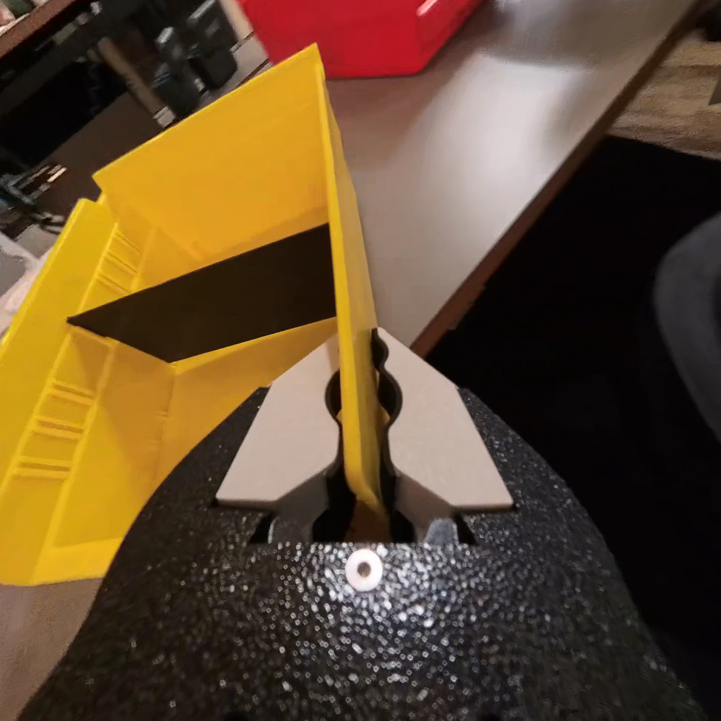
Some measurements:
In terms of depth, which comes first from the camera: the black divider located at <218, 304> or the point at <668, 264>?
the black divider located at <218, 304>
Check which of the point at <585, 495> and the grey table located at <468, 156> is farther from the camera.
the grey table located at <468, 156>
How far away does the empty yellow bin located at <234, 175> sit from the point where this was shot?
0.265m
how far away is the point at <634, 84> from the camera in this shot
0.254m
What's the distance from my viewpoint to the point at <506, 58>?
0.314m
